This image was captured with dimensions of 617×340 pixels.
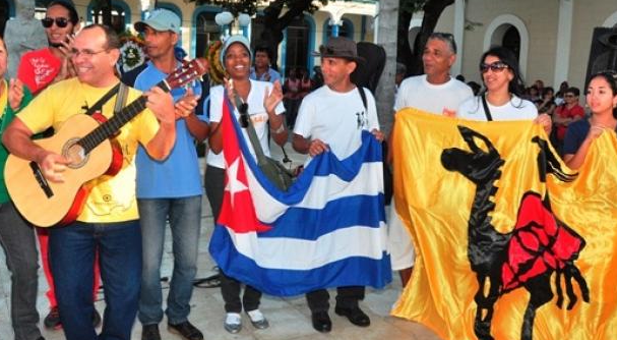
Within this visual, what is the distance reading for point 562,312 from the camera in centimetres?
410

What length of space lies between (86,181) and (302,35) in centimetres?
2753

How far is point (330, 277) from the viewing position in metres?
4.34

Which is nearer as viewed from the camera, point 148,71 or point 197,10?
point 148,71

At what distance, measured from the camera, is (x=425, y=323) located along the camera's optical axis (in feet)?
14.6

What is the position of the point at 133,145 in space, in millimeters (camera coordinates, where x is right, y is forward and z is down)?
(-925, 3392, -132)

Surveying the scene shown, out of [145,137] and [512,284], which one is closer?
[145,137]

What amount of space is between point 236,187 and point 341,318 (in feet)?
4.12

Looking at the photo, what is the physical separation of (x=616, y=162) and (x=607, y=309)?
3.01ft

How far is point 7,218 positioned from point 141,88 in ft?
3.43

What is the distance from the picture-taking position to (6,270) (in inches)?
213

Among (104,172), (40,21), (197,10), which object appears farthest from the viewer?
(197,10)

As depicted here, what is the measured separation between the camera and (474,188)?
13.9 ft

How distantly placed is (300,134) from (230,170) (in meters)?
0.55

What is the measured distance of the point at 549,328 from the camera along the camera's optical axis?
411cm

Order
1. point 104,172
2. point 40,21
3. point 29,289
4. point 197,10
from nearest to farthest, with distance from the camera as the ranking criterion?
point 104,172 → point 29,289 → point 40,21 → point 197,10

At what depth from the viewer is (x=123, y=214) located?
133 inches

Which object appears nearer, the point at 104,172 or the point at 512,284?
the point at 104,172

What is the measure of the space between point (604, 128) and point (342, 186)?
1689 millimetres

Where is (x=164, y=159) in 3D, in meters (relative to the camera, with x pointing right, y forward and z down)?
(-0.78, 3.49, -0.06)

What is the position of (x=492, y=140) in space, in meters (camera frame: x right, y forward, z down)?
(1.20, 4.21, -0.19)

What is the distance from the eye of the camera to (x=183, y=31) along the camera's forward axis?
26596mm

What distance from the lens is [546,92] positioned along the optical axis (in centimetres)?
1330
